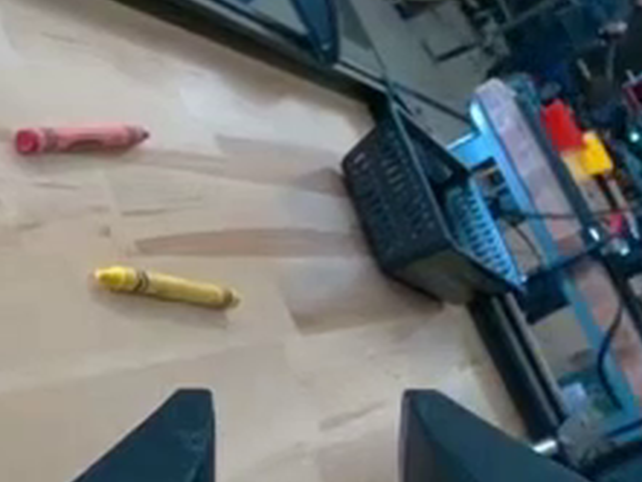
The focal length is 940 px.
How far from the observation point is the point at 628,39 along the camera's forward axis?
454.5 cm

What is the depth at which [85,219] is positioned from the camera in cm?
34.7

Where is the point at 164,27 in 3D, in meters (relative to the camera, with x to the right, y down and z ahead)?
(-0.085, -0.114, 0.503)

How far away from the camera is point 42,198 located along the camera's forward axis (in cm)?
32.8

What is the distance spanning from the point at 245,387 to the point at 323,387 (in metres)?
0.074

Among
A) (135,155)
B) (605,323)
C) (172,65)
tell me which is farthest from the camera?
(605,323)

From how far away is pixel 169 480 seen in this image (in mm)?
78

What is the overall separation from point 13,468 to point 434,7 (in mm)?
5022

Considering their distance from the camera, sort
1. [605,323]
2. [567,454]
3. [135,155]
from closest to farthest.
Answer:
1. [135,155]
2. [567,454]
3. [605,323]

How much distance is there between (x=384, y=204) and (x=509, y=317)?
9.31 inches

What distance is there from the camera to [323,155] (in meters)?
0.638

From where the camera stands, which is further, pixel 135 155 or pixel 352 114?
pixel 352 114

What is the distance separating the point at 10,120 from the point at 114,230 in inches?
2.29

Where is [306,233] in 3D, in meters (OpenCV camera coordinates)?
(-0.010, -0.004, 0.540)

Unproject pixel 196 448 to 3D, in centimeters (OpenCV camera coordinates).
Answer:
(-1.2, 1.9, 8.5)

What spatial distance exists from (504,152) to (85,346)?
1.753m

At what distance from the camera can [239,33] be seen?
1.912 feet

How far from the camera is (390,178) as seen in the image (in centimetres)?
62.5

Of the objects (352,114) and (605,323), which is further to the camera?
(605,323)

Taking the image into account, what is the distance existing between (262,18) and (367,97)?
20.3 centimetres

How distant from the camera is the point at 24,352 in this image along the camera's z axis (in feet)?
0.925

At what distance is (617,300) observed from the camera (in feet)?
6.132

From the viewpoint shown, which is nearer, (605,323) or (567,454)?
(567,454)
